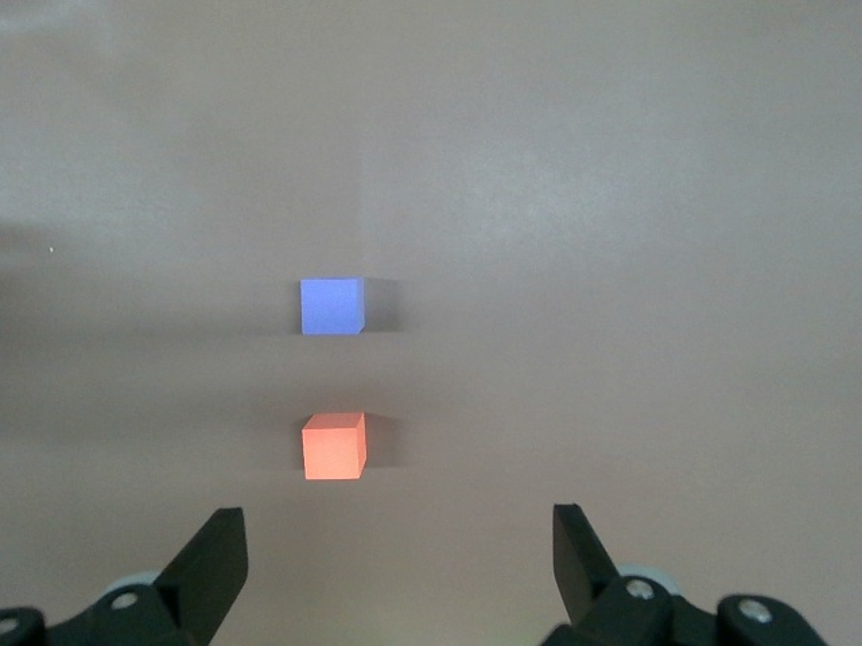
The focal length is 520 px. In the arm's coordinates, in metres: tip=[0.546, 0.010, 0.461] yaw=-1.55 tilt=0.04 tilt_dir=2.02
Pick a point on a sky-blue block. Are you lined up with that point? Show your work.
Sky-blue block: pixel (333, 302)
Where the gripper would land: (435, 323)
Gap right in the picture: about -0.107 m
Gap up in the picture: about 0.033 m
Picture right, in the arm's axes = (cos(yaw), sin(yaw)) = (cos(-1.55), sin(-1.55)) = (0.021, -1.000)
Picture up, in the arm's axes = (-sin(yaw), cos(yaw)) = (1.000, 0.021)
Move = gap right * picture right + gap up * picture up = -0.107 * (0.021, -1.000) + 0.033 * (1.000, 0.021) = (0.031, 0.108) m
Goal = tip + move = (0.546, 0.010) + (0.031, 0.108) = (0.577, 0.118) m
Length of the move = sqrt(0.031^2 + 0.108^2) = 0.112 m
Lined up (within 0.02 m)? 0.112 >= 0.02, so no
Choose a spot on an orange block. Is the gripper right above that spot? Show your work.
Orange block: pixel (333, 436)
Where the gripper would land: (435, 323)
Gap right in the picture: about -0.116 m
Gap up in the picture: about -0.120 m
Picture right, in the arm's axes = (cos(yaw), sin(yaw)) = (cos(-1.55), sin(-1.55)) = (0.021, -1.000)
Picture up, in the arm's axes = (-sin(yaw), cos(yaw)) = (1.000, 0.021)
Move = gap right * picture right + gap up * picture up = -0.116 * (0.021, -1.000) + (-0.120) * (1.000, 0.021) = (-0.122, 0.113) m
Goal = tip + move = (0.546, 0.010) + (-0.122, 0.113) = (0.424, 0.123) m
Length of the move = sqrt((-0.122)^2 + 0.113^2) = 0.166 m
Lined up (within 0.02 m)? 0.166 >= 0.02, so no
